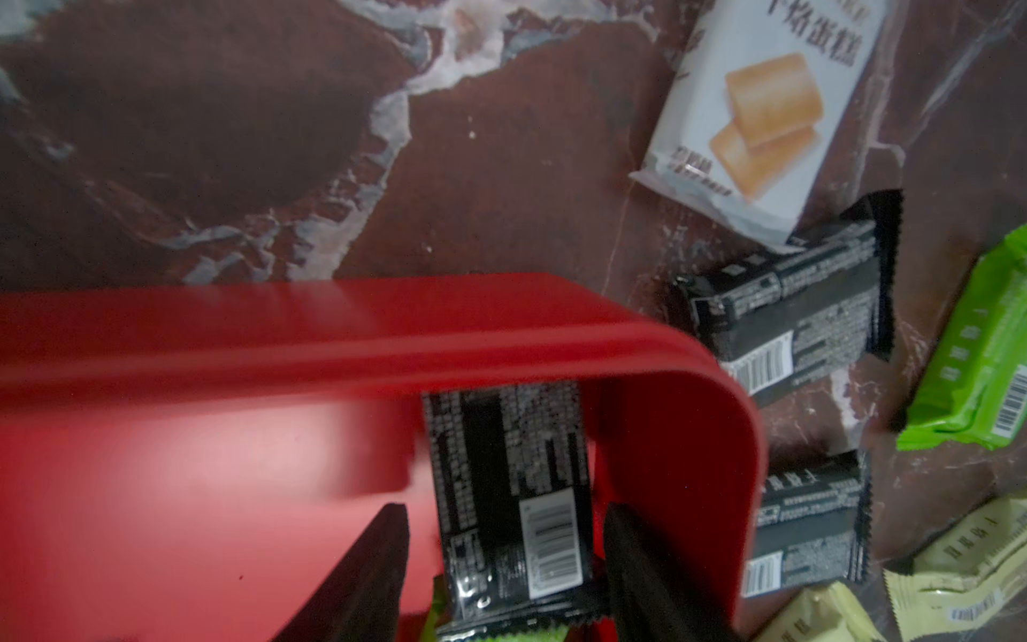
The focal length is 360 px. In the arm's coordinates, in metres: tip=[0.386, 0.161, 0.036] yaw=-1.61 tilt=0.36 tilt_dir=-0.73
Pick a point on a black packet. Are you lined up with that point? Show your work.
Black packet: at (503, 443)
Spot straight below the gripper: (506, 521)
Error right in the picture ≈ -0.002 m
Error up in the picture ≈ 0.021 m
Picture right, in the arm's axes = (cos(yaw), sin(yaw)) = (cos(-1.61), sin(-1.61)) = (-0.039, -0.999)
Picture up, in the arm's axes = (-sin(yaw), cos(yaw)) = (0.999, -0.039)
Move = error right · picture right + error up · picture up = -0.002 · (-0.039, -0.999) + 0.021 · (0.999, -0.039) = (0.021, 0.001) m
Goal = tip + move = (0.386, 0.161) + (0.021, 0.001) = (0.407, 0.162) m
Length of the move = √(0.021² + 0.001²) = 0.021 m
Lined up (within 0.02 m)? 0.021 ≥ 0.02, so no
